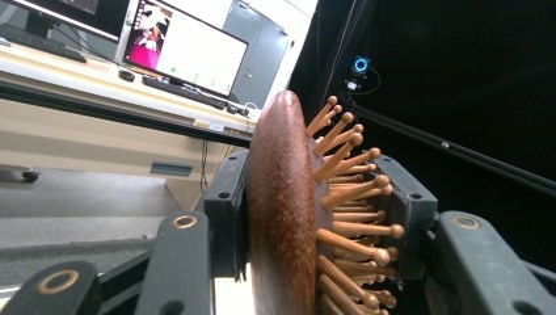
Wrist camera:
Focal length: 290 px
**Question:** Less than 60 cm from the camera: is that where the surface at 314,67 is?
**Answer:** no

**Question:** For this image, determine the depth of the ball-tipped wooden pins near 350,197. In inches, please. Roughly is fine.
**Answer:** Roughly 3 in.

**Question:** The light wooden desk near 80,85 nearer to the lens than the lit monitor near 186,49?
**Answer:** yes

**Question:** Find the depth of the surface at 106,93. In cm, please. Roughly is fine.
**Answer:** Around 110 cm.

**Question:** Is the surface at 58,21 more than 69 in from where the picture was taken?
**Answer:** no

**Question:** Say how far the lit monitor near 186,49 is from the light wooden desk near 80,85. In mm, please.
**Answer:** About 669 mm apart.

